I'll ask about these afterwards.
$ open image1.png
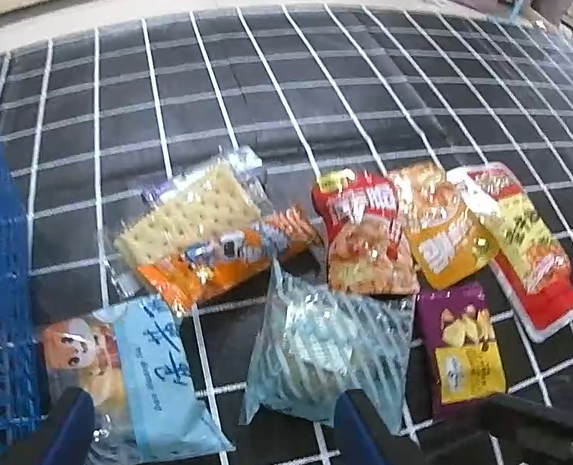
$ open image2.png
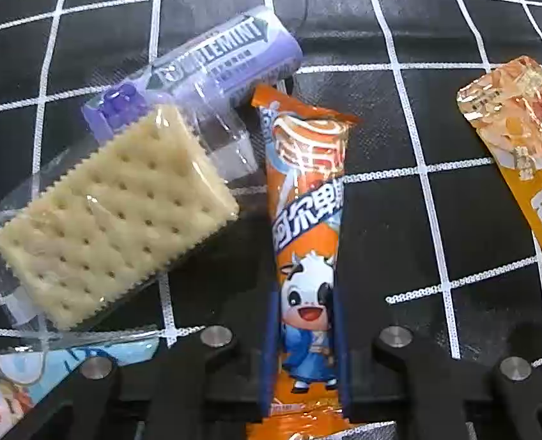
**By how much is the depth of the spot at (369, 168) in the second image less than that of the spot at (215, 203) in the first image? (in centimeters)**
11.0 cm

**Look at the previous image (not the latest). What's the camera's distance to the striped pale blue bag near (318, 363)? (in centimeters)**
About 19.4 cm

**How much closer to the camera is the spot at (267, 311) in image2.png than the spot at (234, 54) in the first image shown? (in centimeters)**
29.4 cm

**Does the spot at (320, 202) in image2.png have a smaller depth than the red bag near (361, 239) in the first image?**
Yes

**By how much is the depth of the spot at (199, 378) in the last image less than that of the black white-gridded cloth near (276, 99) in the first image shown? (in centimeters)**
28.4 cm

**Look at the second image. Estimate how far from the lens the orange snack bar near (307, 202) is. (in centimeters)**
About 10.7 cm

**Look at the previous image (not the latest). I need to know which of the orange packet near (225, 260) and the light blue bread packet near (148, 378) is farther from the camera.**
The orange packet

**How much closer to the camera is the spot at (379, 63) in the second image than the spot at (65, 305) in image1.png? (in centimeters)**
8.3 cm

